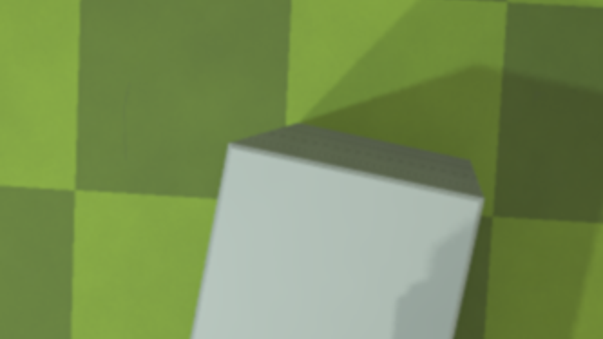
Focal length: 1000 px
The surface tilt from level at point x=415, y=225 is 0°.
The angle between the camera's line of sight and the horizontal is 81°.
